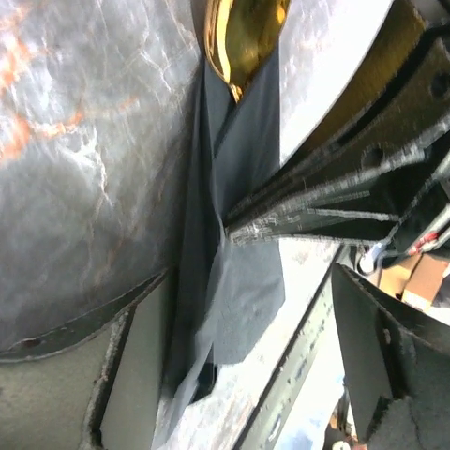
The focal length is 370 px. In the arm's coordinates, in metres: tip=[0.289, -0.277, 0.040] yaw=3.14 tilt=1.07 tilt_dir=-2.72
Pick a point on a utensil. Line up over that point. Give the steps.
Utensil: at (244, 28)
Where the gripper would land: (208, 255)
Error right in the image: about 0.032 m
Error up in the image: about 0.087 m
Image right, in the arm's axes = (cos(yaw), sin(yaw)) = (cos(3.14), sin(3.14)) = (-1.000, 0.002)
Image up, in the arm's axes = (-sin(yaw), cos(yaw)) = (-0.002, -1.000)
Move = error right * image right + error up * image up = 0.032 * (-1.000, 0.002) + 0.087 * (-0.002, -1.000) = (-0.032, -0.087) m
Goal = tip + move = (0.289, -0.277) + (-0.032, -0.087) = (0.257, -0.364) m
Length of the move = sqrt((-0.032)^2 + (-0.087)^2) = 0.093 m
Lined up already (within 0.02 m)? 0.093 >= 0.02, so no
